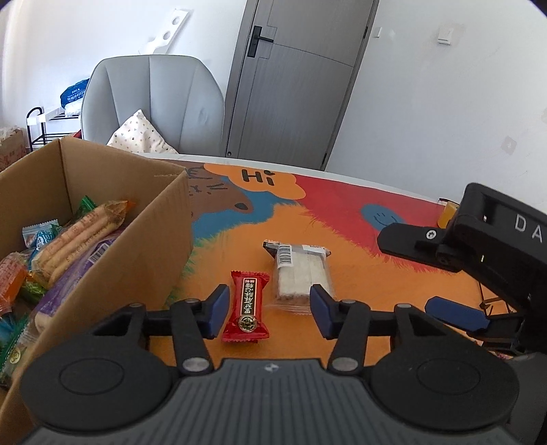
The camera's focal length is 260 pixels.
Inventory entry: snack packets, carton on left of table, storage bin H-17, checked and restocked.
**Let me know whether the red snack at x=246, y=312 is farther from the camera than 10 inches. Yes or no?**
no

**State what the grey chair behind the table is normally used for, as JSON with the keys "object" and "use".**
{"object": "grey chair", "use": "sitting on"}

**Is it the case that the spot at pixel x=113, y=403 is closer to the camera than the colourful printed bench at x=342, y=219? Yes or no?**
yes

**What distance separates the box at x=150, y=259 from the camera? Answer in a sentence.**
That's 5.3 inches.

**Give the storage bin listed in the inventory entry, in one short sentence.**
The storage bin listed is H-17.

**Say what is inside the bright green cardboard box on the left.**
The box is brown; it holds assorted packaged items.

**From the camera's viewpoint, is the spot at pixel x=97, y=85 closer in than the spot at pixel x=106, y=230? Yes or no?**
no

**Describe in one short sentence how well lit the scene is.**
The scene is brightly and fairly evenly lit.

